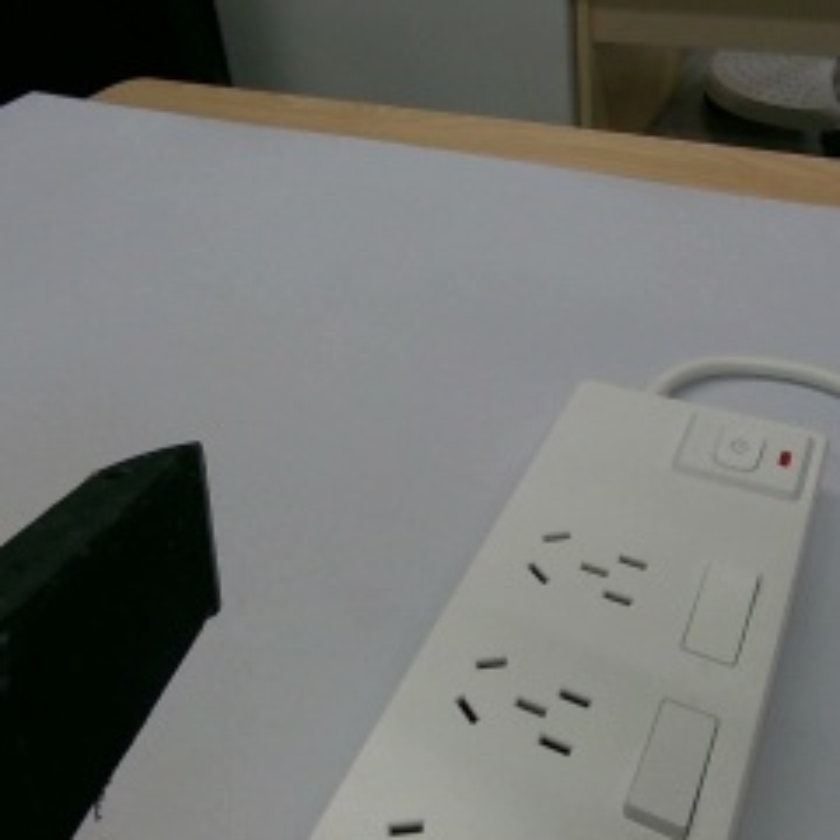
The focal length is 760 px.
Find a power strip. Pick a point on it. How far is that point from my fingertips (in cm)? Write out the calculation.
Where the fingertips would meet: pixel (548, 463), depth ~ 11.2 cm
Power strip: pixel (603, 645), depth ~ 19.6 cm
Forward = object depth - fingertip depth = 19.6 - 11.2 = 8.4 cm
Right of the fingertips ~ 2.1 cm
Down from the fingertips ~ 5.2 cm
Distance = sqrt(forward**2 + right**2 + down**2) = sqrt(8.4**2 + 2.1**2 + 5.2**2) = 10.1 cm
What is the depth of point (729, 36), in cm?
131.3
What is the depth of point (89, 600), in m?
0.069
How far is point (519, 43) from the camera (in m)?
1.411
